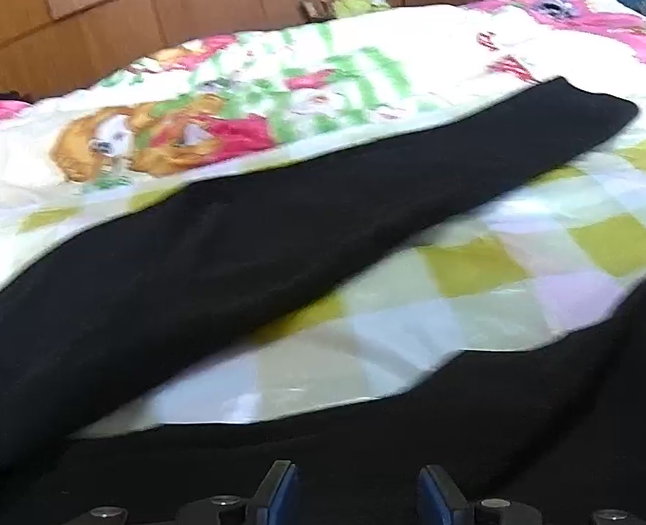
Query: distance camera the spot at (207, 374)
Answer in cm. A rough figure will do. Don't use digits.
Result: twenty-seven centimetres
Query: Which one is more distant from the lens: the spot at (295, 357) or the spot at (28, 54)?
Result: the spot at (28, 54)
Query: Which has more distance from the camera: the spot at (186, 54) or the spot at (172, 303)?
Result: the spot at (186, 54)
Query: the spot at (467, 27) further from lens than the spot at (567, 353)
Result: yes
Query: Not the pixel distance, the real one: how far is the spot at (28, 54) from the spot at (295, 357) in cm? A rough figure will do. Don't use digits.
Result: two hundred nineteen centimetres
